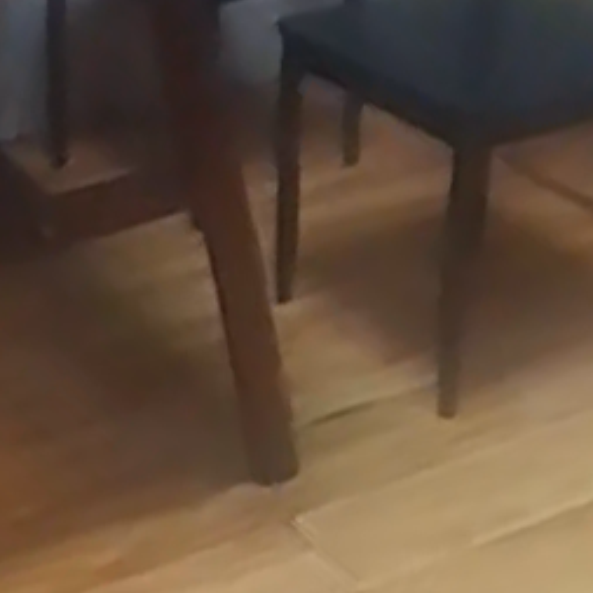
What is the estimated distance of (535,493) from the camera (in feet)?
6.107

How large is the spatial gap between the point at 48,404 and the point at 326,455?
1.213 feet

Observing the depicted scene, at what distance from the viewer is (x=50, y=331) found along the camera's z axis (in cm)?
189.0

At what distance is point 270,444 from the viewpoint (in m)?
1.811

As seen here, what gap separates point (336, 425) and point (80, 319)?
361 millimetres

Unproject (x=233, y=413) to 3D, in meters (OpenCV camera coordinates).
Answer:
(-0.076, 0.139, 1.763)

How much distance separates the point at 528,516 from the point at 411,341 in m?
0.522

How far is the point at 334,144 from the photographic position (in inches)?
106.67

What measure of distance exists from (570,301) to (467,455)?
1.086ft

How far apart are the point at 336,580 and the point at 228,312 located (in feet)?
1.065

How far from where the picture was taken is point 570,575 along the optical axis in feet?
5.645

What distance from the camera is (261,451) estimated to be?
180.1cm

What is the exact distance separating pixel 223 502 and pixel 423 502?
24.4 cm

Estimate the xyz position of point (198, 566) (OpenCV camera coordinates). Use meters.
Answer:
(-0.114, 0.310, 1.706)

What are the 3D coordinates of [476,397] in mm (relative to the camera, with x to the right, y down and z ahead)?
(236, 133, 1997)

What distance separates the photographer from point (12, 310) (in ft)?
5.937

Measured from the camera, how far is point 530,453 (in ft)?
6.329

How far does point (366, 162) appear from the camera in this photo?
271.8 centimetres
